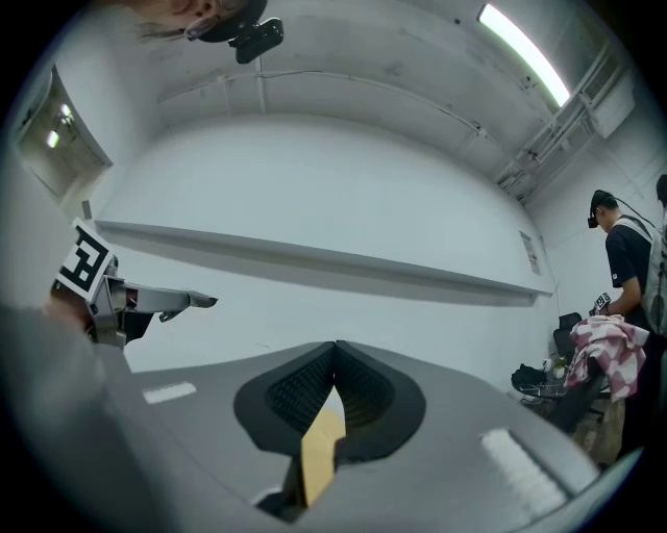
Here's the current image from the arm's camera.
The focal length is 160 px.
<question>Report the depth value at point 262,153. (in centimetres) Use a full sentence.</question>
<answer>Point 262,153 is at a depth of 97.2 cm.</answer>
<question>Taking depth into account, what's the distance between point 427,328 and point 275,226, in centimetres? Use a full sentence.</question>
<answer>As the crow flies, point 427,328 to point 275,226 is 103.7 cm.</answer>
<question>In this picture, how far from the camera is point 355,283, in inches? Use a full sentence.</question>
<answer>Point 355,283 has a depth from the camera of 34.5 in.</answer>
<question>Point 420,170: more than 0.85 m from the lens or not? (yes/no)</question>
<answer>Yes.</answer>
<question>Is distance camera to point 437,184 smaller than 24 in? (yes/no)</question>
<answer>No.</answer>
